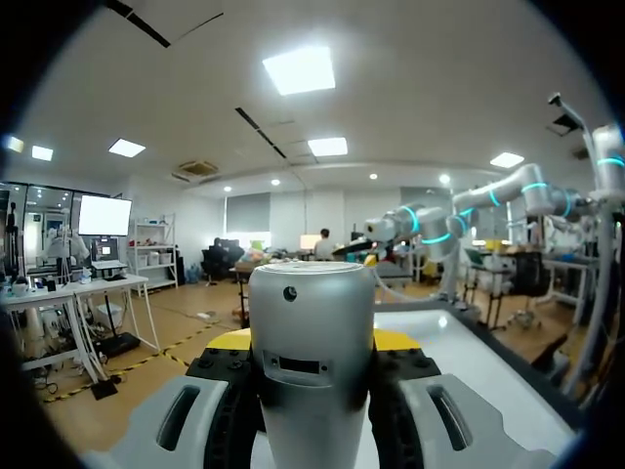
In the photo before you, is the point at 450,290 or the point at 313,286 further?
the point at 450,290

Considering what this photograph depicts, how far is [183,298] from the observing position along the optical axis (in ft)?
10.54

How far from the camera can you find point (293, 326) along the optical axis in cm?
6.9

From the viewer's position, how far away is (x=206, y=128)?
228.8 centimetres

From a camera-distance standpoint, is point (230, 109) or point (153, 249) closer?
point (230, 109)

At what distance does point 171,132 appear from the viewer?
2.13m

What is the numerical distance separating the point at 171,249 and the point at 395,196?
19.339 feet

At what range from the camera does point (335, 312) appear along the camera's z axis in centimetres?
7.0

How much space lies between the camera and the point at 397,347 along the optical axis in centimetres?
7.9

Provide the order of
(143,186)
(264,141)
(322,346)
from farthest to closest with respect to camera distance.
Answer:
(143,186), (264,141), (322,346)

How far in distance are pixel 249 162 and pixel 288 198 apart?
5.951ft

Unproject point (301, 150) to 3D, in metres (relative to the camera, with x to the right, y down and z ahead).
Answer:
(-0.282, -1.604, 3.414)

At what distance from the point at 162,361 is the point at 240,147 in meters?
3.22

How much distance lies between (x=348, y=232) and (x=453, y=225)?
4.68m

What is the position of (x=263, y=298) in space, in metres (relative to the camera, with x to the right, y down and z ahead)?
(-0.021, 0.022, 0.075)

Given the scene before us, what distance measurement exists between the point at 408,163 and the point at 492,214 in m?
2.53

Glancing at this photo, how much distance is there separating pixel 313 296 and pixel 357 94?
2494 millimetres

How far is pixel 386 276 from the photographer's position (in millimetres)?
1646

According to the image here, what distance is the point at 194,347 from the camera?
1639 millimetres

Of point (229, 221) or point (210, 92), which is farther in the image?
point (229, 221)

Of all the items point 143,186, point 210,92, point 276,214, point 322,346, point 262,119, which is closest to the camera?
point 322,346

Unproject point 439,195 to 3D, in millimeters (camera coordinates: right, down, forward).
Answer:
(3310, -1234, 4795)

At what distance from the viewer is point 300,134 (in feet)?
9.28
